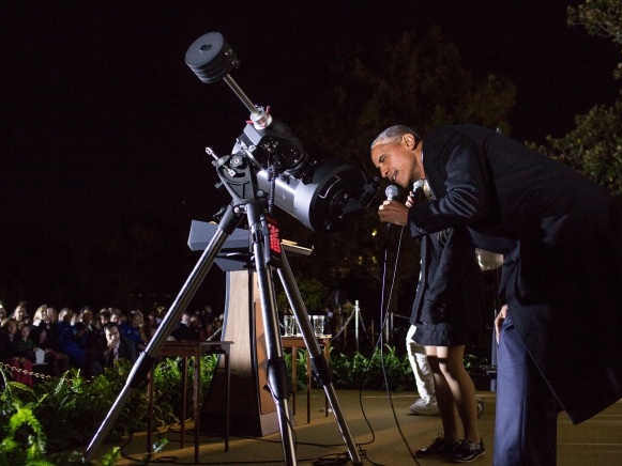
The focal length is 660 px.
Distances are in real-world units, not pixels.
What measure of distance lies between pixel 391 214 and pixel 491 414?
447 cm

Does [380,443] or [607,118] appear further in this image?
[607,118]

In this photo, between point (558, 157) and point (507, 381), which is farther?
point (558, 157)

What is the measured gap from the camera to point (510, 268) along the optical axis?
2336 millimetres

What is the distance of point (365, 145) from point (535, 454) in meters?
17.4

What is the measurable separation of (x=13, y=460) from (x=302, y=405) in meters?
5.29

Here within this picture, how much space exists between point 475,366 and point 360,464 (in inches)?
254

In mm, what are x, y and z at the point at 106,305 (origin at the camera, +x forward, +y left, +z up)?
(33717, 10430, -3685)

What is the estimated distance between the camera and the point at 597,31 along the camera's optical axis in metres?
13.0

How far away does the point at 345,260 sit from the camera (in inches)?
783

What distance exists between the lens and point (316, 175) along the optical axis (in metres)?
3.02

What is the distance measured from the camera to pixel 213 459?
4.05 meters

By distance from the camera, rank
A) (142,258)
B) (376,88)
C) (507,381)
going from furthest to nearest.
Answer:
1. (142,258)
2. (376,88)
3. (507,381)

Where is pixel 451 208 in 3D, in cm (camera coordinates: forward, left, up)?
(230, -49, 8)

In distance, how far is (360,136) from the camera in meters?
19.2

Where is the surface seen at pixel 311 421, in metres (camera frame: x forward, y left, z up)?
(5.91, 0.00, -1.69)

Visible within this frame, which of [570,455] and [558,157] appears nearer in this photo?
[570,455]

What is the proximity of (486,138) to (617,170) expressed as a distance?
41.2 feet

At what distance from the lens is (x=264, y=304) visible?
8.92 ft

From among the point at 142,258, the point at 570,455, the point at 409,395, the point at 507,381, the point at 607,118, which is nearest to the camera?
the point at 507,381

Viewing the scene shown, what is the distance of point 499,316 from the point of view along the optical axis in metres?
2.91

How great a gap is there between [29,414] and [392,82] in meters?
18.3

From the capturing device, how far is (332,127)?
64.0 feet
